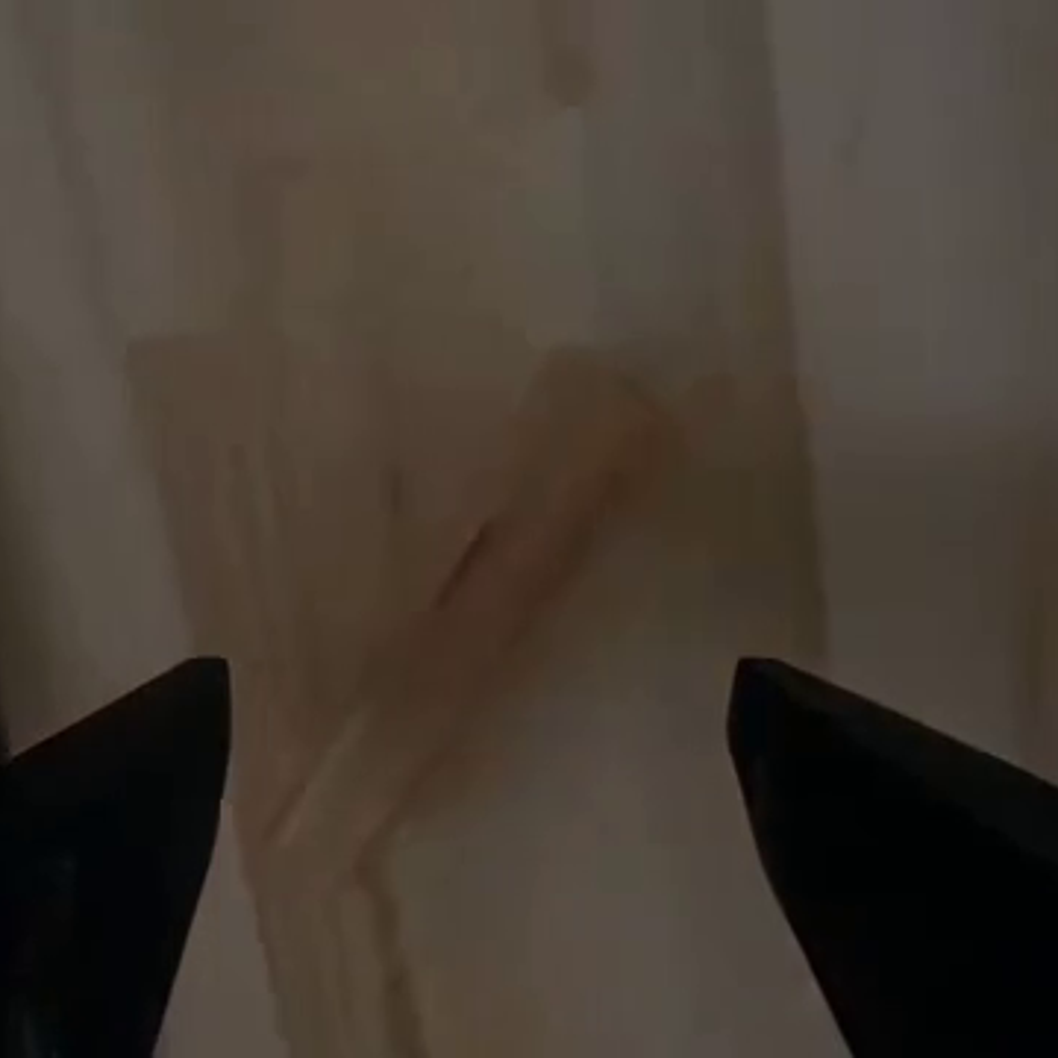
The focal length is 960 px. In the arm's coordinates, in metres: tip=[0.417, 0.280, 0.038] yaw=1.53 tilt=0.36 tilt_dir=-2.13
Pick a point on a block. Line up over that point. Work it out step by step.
Block: at (498, 533)
Going straight down, the gripper lands at: (551, 633)
Gap right in the image ≈ -0.008 m
Gap up in the image ≈ 0.015 m
Image right, in the arm's axes = (cos(yaw), sin(yaw)) = (cos(1.53), sin(1.53)) = (0.041, 0.999)
Image up, in the arm's axes = (-sin(yaw), cos(yaw)) = (-0.999, 0.041)
Move = gap right × image right + gap up × image up = -0.008 × (0.041, 0.999) + 0.015 × (-0.999, 0.041) = (-0.015, -0.007) m
Goal = tip + move = (0.417, 0.280) + (-0.015, -0.007) = (0.402, 0.273) m
Distance to move = √((-0.015)² + (-0.007)²) = 0.017 m
Lined up to begin with (within 0.02 m)? 0.017 < 0.02, so yes
